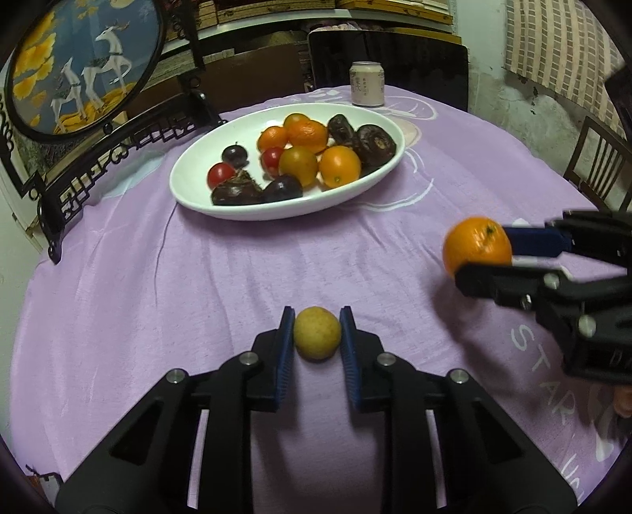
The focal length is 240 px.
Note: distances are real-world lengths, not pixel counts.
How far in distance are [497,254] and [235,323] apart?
0.149 m

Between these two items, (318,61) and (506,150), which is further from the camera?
(318,61)

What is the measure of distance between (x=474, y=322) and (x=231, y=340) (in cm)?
14.9

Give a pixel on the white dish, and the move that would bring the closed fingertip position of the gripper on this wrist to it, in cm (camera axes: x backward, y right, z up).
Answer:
(190, 174), offset (-10.6, -14.1, 12.0)

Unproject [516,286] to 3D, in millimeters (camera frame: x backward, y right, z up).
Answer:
(-71, 79, -14)

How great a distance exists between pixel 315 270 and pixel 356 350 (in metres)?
0.079

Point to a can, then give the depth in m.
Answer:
[366, 84], 0.362 m

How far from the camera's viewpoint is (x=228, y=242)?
0.186 m

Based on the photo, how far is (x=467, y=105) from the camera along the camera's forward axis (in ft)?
3.524

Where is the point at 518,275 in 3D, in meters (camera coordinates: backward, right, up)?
(-0.073, 0.083, -0.010)

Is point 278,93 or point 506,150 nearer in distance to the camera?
point 506,150

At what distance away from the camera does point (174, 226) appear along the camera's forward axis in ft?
0.683

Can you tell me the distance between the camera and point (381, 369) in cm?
7.3

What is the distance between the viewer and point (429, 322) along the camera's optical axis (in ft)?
0.418

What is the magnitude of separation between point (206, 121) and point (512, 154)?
1.682ft

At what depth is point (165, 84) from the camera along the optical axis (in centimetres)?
71.5

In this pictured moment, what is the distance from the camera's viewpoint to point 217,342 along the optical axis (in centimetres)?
13.0

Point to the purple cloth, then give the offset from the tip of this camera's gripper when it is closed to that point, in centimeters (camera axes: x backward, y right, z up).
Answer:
(237, 269), offset (-3.6, -5.6, 2.2)

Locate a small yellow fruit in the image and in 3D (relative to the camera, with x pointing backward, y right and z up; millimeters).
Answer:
[317, 333], at (-104, 1, -37)

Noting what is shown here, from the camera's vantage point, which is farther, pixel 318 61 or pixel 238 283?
pixel 318 61

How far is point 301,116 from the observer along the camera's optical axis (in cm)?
26.4
